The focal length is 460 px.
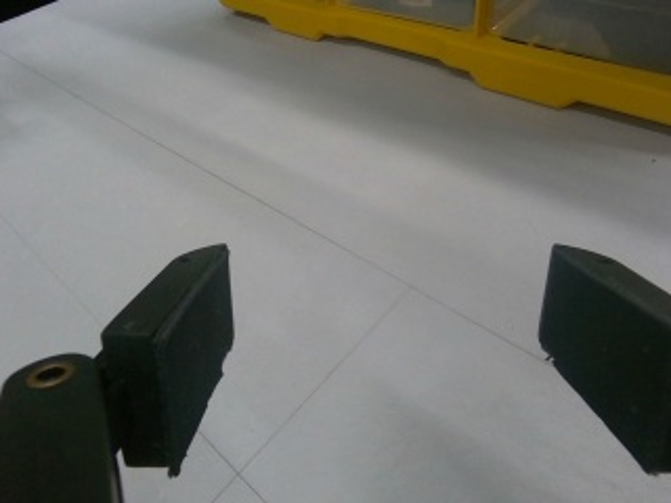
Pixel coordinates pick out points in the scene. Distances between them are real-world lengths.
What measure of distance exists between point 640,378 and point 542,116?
210 millimetres

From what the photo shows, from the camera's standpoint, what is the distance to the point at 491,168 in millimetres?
227

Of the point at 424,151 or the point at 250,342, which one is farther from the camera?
the point at 424,151

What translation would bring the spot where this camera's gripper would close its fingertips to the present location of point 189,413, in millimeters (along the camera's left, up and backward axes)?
(36, -21, 35)

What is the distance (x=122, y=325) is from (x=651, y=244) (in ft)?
0.653

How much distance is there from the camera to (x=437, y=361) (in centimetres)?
16.3

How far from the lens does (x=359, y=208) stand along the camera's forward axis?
22.2 centimetres

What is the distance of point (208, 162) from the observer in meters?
0.265

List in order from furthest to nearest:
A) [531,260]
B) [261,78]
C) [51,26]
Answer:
1. [51,26]
2. [261,78]
3. [531,260]

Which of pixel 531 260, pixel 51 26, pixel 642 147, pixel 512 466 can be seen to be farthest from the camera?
pixel 51 26

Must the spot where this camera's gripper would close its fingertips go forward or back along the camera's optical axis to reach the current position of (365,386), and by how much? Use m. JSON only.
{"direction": "forward", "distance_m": 0.049}

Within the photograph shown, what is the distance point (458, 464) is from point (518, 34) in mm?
231

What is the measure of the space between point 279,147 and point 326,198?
5.5 cm

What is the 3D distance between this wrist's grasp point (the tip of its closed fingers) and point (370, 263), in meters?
0.086

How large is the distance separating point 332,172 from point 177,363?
0.182 meters

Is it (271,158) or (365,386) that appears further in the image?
(271,158)

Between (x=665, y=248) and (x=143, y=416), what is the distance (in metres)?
0.200

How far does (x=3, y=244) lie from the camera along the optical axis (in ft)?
0.791

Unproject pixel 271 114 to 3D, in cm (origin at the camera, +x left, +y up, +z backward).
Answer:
(4.0, 8.7, -29.0)

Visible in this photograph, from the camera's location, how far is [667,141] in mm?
221

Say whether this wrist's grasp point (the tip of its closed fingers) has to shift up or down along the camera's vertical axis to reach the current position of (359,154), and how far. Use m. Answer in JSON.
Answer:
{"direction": "up", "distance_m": 0.060}

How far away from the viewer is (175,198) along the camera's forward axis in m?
0.248

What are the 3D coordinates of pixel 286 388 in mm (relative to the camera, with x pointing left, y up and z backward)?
(18, -49, -165)

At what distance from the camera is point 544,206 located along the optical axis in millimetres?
205

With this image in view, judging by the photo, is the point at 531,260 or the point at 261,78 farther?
the point at 261,78

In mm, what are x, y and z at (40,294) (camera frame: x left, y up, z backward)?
(136, -20, -213)

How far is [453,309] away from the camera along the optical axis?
0.580 ft
